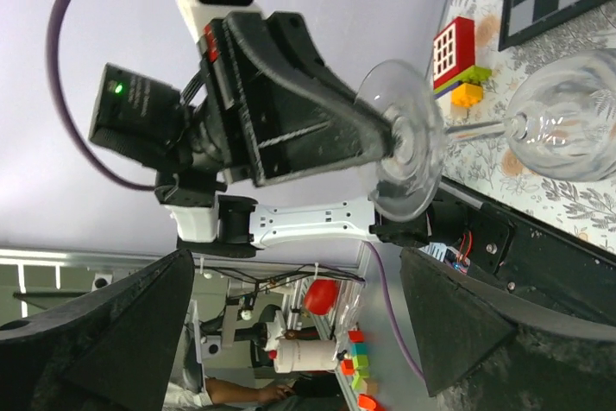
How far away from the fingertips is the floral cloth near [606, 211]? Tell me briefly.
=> 0.378 m in a straight line.
